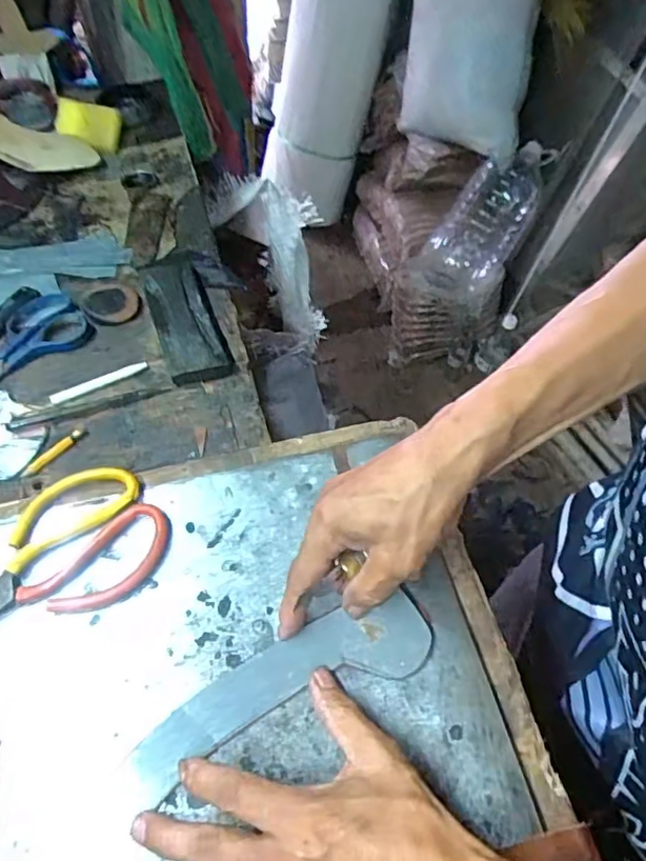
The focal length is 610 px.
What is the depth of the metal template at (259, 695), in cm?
36.2
